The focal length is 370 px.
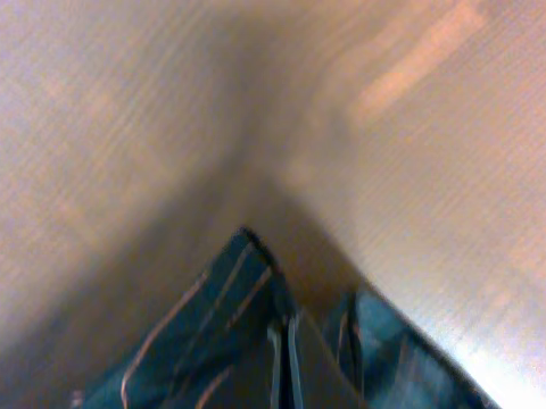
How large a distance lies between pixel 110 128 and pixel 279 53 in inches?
4.37

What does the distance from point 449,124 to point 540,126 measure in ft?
0.156

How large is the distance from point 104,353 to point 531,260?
24.7 centimetres

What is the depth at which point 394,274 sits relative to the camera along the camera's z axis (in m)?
0.202

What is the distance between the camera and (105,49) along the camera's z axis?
22.9 centimetres

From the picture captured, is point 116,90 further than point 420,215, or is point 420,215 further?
point 116,90

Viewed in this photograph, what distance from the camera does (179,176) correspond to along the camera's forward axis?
21.9 cm

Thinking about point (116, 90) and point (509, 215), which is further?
point (116, 90)

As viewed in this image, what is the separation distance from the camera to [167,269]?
8.57 inches

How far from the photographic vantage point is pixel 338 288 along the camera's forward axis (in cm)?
20.5

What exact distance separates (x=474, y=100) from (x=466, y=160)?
1.33 inches

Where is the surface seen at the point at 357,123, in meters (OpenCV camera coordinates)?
(0.048, -0.046, 0.207)

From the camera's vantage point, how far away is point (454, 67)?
0.659ft

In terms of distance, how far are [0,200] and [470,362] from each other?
293mm

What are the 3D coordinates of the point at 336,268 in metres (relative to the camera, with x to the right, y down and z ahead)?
(0.035, 0.036, 0.205)

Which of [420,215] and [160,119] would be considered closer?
[420,215]

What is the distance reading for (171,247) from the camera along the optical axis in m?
0.218

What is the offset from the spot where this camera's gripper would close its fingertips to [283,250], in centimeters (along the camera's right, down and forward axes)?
(0.4, -0.8, 11.4)

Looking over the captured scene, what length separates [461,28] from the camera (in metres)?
0.201

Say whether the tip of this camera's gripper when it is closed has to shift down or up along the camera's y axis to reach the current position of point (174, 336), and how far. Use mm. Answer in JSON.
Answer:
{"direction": "down", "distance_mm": 42}

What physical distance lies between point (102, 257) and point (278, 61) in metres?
0.156

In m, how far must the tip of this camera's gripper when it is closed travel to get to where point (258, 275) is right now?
0.115

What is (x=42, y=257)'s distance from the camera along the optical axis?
228 mm

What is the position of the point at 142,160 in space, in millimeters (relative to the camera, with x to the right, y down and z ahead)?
(-78, -26, 222)

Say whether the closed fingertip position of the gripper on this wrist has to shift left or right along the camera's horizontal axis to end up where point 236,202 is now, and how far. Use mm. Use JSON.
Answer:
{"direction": "left", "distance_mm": 23}
